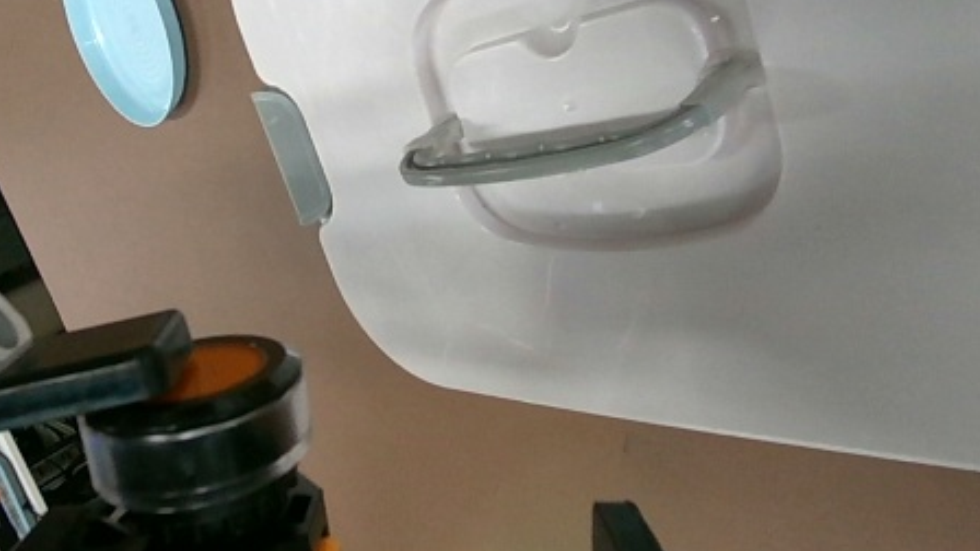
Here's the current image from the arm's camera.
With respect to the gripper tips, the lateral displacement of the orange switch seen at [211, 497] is 2.3 cm to the left.
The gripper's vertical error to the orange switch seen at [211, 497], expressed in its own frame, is 1.0 cm up.
